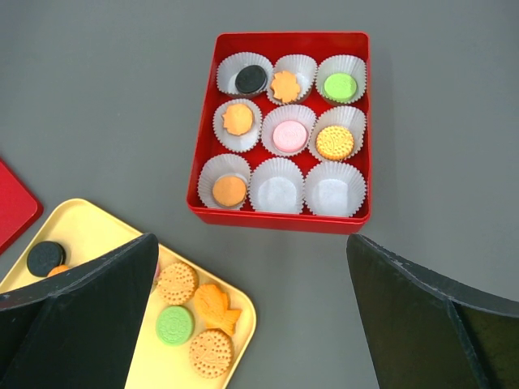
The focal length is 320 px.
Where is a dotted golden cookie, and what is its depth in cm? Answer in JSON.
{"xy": [334, 143], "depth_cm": 39.9}
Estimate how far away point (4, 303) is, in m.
0.072
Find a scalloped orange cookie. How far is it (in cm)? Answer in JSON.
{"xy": [177, 284], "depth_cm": 36.8}
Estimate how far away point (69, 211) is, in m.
0.429
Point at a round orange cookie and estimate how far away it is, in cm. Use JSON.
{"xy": [229, 188], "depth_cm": 40.1}
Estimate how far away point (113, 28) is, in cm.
53.5
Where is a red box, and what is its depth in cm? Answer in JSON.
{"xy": [272, 44], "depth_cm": 43.4}
